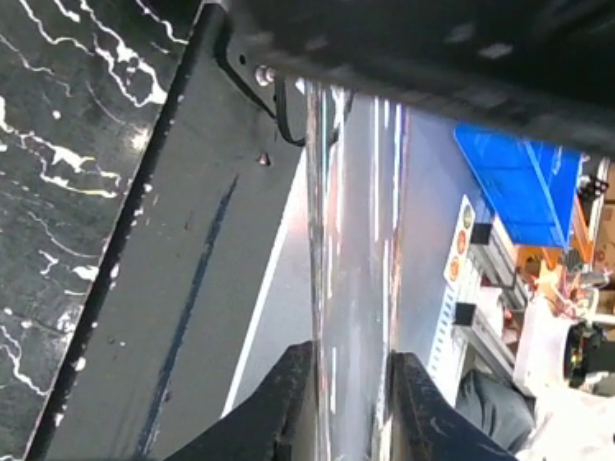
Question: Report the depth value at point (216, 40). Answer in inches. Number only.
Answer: 15.8

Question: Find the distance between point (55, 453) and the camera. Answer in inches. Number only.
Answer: 12.4

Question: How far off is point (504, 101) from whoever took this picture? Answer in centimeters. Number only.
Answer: 6.6

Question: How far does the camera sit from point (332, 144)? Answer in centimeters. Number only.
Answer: 11.9

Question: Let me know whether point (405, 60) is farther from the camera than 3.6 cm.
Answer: yes

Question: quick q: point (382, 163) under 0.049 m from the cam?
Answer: no

